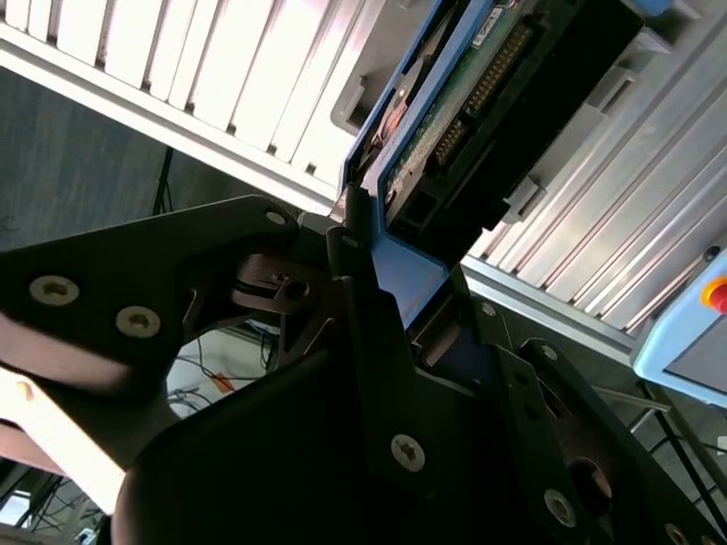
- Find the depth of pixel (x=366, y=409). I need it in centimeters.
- Depth: 7 cm.
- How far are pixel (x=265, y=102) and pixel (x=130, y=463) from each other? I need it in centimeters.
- ~38 cm
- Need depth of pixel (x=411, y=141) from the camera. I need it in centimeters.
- Close to 15 cm.
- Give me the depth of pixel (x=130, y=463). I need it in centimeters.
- 6 cm, roughly.
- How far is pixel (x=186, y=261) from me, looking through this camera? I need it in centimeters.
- The camera is 9 cm from pixel (x=186, y=261).
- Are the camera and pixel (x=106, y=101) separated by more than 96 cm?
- No
